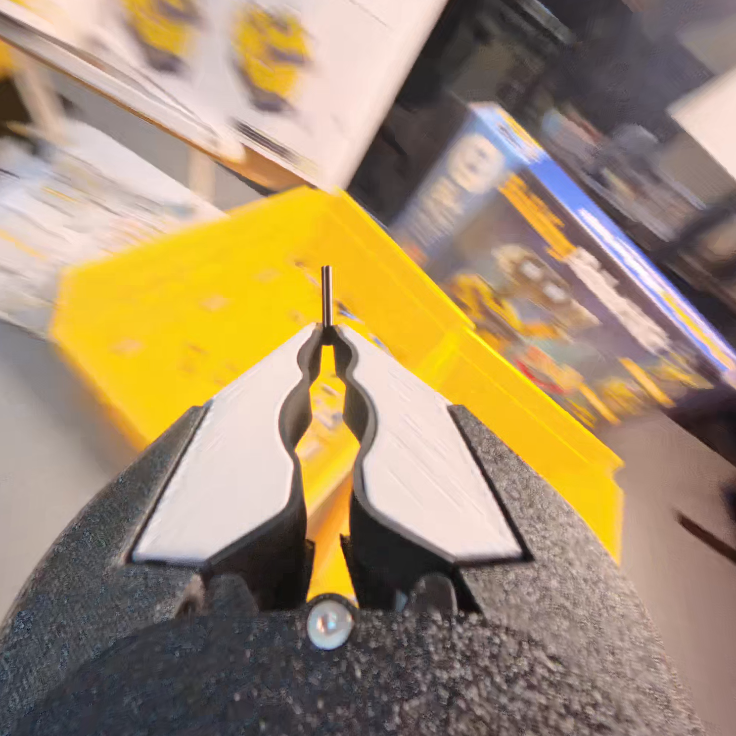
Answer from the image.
Input: How far back from the lens is the thin dark pin at pixel [326, 298]? Use centimeters. Tell me briefly.
Output: The camera is 15.1 cm from the thin dark pin at pixel [326, 298].
Input: Next: the point at [463, 451] or the point at [444, 613], which is closer to the camera? Tell me briefly.
Output: The point at [444, 613] is closer.
Input: How far does the point at [131, 476] lie from the point of view of this shot? Use centimeters. Tell me briefly.
Output: 7.3 cm or so.
